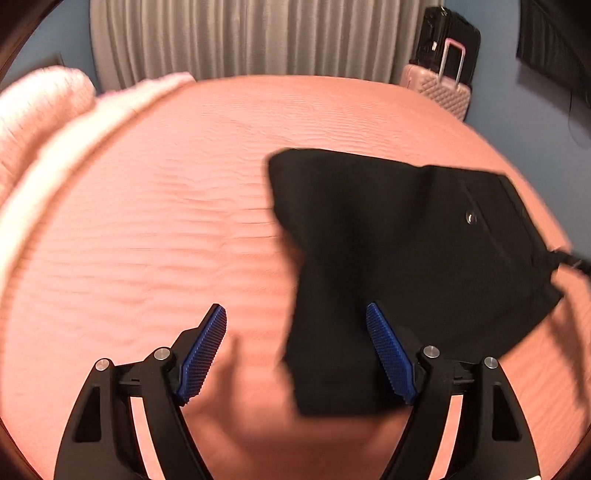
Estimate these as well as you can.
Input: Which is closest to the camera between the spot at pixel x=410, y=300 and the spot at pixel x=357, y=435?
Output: the spot at pixel x=357, y=435
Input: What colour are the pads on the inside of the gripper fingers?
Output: Dark blue
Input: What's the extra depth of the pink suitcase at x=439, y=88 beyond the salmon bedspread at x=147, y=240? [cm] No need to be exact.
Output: 65 centimeters
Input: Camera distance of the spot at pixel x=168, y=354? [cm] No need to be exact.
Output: 7 centimeters
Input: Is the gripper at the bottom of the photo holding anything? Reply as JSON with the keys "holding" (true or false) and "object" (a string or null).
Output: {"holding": false, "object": null}
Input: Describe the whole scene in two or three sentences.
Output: A black piece of clothing lies on a bed with a salmon-pink cover, with the two open fingers of a gripper in front of it. Another gripper's tip reaches in from the right edge, beside the garment. Behind the bed are a grey curtain, blue-grey walls, and a pink suitcase with a black bag.
